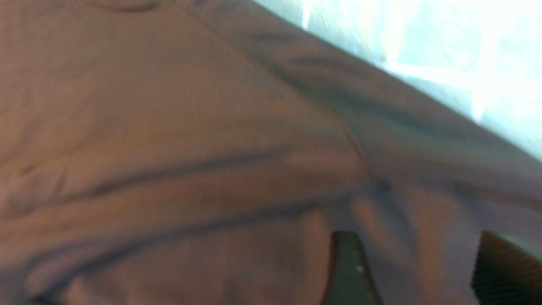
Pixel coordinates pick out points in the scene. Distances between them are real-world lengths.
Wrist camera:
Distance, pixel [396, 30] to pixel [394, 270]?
122 mm

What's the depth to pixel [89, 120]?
208 mm

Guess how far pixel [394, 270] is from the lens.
199 mm

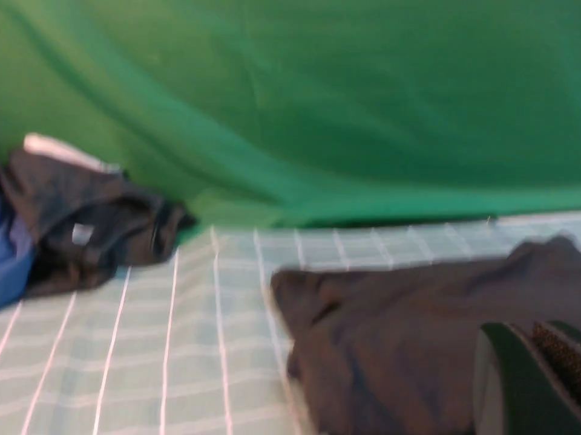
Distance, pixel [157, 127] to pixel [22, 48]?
151 mm

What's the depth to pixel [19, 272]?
524 mm

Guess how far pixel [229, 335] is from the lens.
494 mm

